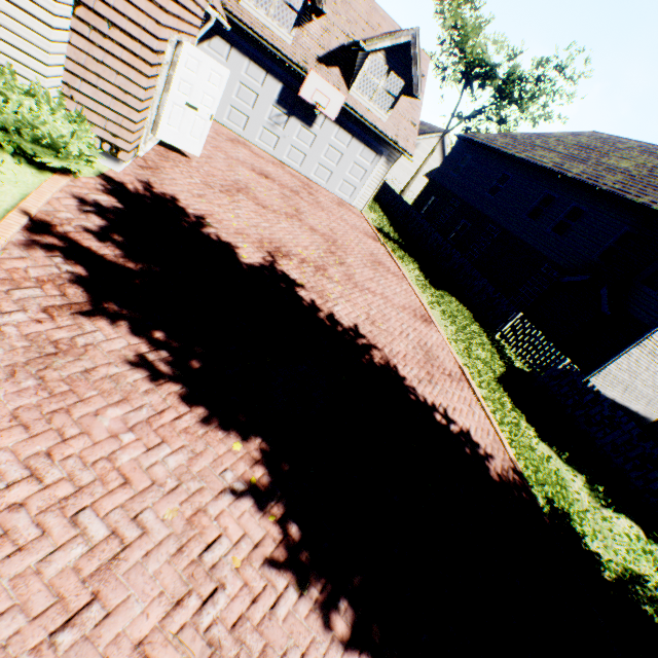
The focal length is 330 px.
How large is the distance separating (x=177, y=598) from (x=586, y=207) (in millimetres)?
20213

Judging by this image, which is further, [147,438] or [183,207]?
[183,207]

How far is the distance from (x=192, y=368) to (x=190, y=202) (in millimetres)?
4689

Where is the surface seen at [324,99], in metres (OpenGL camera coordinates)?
(-0.19, 9.61, -13.76)

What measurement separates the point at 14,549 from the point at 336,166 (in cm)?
1676

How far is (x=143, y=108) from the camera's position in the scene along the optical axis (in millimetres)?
6066

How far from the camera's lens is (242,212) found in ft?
28.3

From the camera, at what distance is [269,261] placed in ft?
24.8

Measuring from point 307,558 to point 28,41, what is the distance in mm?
8017

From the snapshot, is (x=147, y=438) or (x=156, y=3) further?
(x=156, y=3)

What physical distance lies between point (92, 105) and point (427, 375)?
8.66m

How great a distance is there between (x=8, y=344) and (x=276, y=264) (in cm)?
499

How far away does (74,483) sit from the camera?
9.86 feet

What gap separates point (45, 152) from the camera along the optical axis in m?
5.16

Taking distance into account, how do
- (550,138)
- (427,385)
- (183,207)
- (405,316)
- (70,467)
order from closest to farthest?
(70,467) < (183,207) < (427,385) < (405,316) < (550,138)

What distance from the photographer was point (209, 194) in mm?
8250

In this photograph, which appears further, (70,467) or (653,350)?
(653,350)

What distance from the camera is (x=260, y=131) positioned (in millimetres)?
14539

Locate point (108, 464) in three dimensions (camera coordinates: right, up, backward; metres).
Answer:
(-2.17, -1.33, -3.24)

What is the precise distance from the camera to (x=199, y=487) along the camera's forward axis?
357 centimetres

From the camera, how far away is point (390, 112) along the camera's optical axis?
1508 cm

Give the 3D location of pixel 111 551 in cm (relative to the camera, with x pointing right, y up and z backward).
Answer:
(-189, -193, -285)

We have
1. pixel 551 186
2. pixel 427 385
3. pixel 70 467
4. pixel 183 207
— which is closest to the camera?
pixel 70 467
